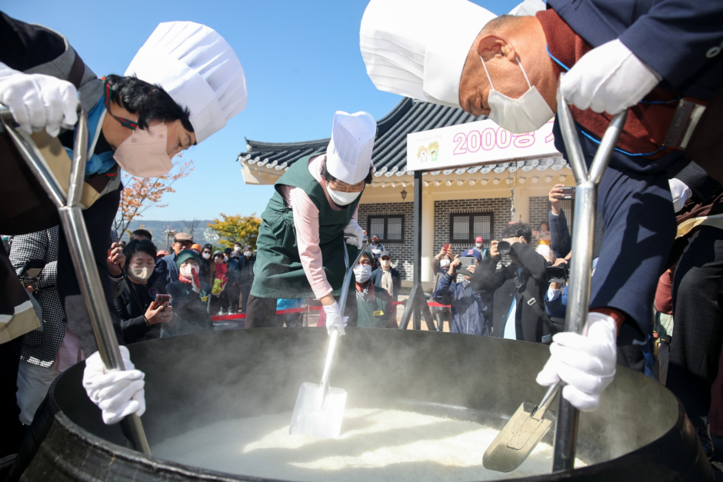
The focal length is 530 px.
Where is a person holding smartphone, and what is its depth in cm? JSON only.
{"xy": [516, 287], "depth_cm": 351.8}
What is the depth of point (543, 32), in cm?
139.6
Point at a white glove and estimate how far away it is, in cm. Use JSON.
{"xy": [608, 79], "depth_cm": 114.7}
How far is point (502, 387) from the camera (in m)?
2.19
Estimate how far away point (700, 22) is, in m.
1.11
